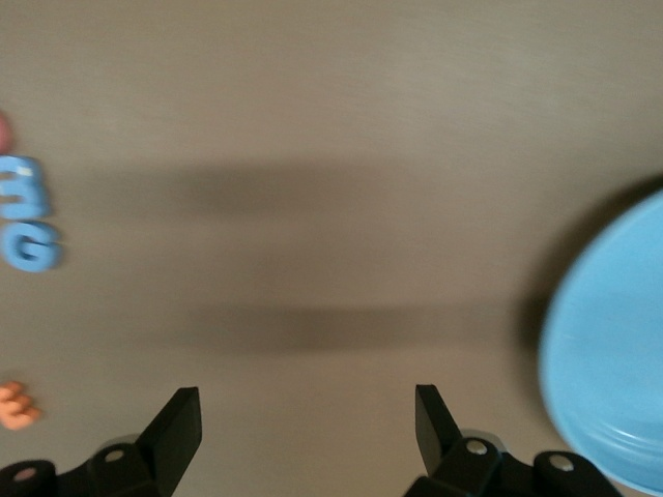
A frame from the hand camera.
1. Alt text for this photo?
A robot gripper's black fingers over a beige surface, with a few small colorful pieces on the left and a round item on the right.
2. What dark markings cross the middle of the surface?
Blurry horizontal shadow-like bands
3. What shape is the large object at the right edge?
Round, partly cut off
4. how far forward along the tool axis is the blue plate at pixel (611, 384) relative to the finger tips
7.3 cm
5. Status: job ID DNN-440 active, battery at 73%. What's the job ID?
The job ID is DNN-440.
